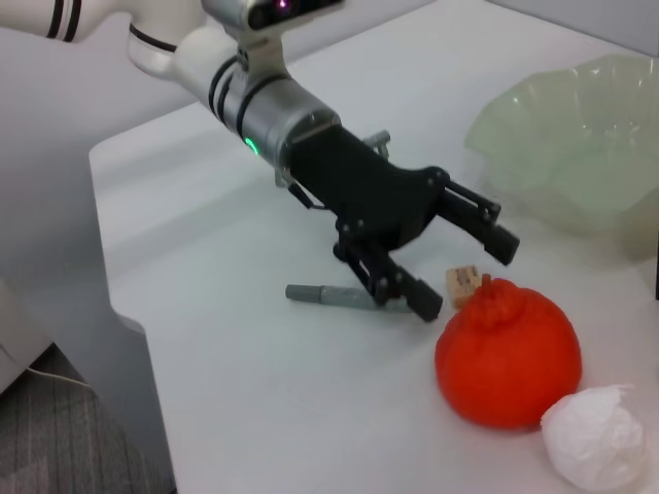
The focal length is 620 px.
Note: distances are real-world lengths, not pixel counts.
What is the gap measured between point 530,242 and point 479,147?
9.0cm

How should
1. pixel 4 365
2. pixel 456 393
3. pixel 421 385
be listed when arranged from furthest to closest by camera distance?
pixel 4 365
pixel 421 385
pixel 456 393

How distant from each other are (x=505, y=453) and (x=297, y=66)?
0.690 meters

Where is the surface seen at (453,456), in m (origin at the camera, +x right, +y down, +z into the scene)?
(0.067, 0.120, 0.362)

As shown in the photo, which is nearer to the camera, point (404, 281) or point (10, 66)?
point (404, 281)

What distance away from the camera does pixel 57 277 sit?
968 mm

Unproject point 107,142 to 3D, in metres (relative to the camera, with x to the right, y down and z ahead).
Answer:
(-0.316, -0.146, 0.866)

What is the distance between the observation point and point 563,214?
1.528 ft

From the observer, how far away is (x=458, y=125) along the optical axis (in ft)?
2.154

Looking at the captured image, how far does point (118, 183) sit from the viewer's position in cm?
75.8

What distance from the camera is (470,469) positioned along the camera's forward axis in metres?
0.353

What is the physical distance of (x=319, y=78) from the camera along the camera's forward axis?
851 millimetres

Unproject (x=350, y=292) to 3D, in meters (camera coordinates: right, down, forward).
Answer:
(0.011, 0.034, 0.478)

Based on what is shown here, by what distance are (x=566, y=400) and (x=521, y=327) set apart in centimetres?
4.6

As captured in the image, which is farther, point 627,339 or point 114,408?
point 114,408

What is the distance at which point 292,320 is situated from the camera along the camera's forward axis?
0.487 m

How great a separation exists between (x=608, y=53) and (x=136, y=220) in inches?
21.53

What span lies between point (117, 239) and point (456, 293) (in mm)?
379

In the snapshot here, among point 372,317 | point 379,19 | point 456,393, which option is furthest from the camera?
point 379,19

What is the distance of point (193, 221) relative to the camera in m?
0.644

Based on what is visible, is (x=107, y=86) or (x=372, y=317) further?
(x=107, y=86)

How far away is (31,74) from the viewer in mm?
807

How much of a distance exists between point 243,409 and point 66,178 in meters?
0.601
